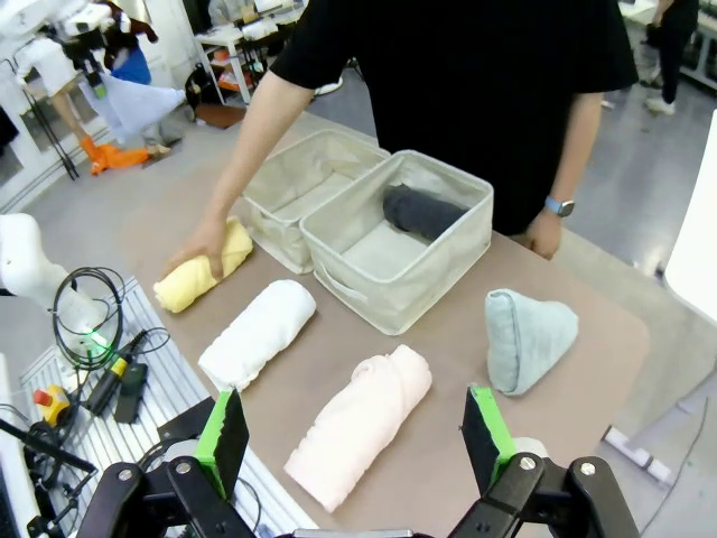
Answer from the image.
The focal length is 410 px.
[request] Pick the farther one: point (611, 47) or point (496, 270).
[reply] Point (496, 270)
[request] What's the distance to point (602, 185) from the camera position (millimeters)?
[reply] Approximately 2119 millimetres
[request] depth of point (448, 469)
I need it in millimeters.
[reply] Approximately 512 millimetres
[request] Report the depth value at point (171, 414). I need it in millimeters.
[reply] Approximately 778 millimetres
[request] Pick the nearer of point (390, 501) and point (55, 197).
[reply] Point (390, 501)
